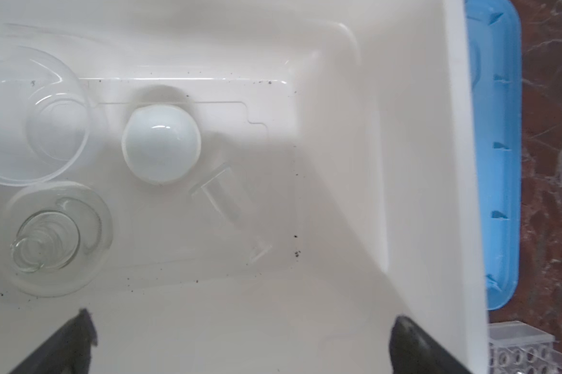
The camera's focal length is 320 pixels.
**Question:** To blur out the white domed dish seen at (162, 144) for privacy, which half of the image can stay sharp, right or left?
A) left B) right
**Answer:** B

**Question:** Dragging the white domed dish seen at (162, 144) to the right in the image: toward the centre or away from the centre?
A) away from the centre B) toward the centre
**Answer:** B

